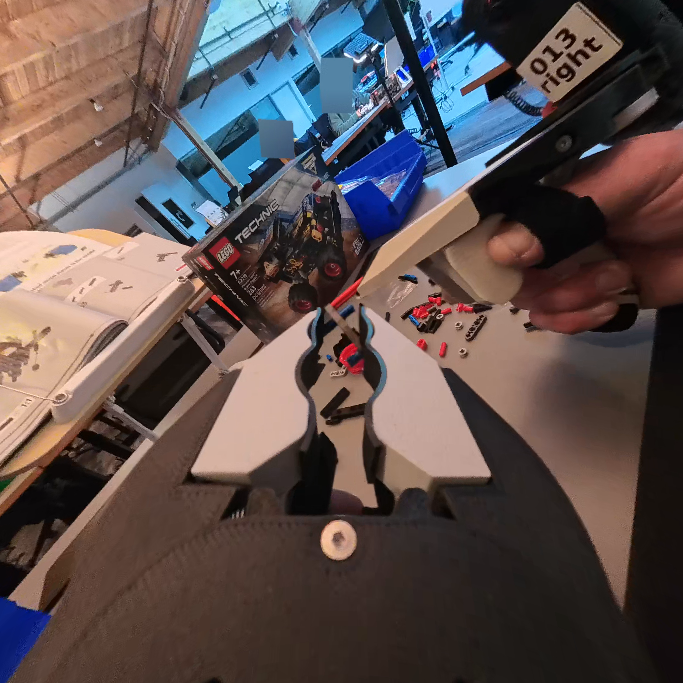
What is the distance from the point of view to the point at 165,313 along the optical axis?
1.185 ft

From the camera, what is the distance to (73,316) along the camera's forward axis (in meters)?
0.310

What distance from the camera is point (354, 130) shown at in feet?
7.789

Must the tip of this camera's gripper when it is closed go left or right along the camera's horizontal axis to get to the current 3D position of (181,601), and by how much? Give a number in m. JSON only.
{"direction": "left", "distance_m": 0.024}

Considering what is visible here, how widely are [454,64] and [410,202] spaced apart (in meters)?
5.394

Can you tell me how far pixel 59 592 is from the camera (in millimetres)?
387

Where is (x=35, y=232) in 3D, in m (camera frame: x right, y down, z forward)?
(-0.467, -0.166, 0.436)

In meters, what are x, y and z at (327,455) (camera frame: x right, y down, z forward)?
(-0.012, 0.103, 0.260)

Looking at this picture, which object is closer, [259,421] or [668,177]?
[259,421]

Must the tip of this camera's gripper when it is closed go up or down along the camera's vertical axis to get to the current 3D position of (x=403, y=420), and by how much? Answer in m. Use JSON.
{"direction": "down", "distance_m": 0.036}

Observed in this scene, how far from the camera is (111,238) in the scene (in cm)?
44.3

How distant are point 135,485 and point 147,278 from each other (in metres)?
0.407

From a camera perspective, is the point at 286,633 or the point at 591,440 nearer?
the point at 286,633

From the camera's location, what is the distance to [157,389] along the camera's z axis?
4.353 feet

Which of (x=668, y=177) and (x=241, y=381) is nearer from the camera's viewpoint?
(x=241, y=381)

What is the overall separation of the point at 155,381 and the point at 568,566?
156.4cm

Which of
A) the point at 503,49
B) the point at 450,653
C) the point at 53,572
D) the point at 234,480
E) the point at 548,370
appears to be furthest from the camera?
the point at 53,572

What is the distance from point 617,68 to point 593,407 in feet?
0.547

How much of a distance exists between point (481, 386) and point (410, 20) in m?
5.853

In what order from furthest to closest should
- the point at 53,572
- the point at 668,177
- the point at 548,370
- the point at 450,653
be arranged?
1. the point at 53,572
2. the point at 548,370
3. the point at 668,177
4. the point at 450,653

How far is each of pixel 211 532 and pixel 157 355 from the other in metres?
1.503

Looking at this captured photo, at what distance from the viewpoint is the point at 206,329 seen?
1483 millimetres

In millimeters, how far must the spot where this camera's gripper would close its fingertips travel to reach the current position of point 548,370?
160

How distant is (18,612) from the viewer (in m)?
0.311

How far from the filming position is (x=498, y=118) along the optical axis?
2.689 meters

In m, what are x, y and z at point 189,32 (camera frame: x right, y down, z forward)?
(-2.231, -4.522, 4.194)

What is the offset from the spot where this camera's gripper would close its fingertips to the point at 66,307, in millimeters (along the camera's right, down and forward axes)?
(-305, -22, 167)
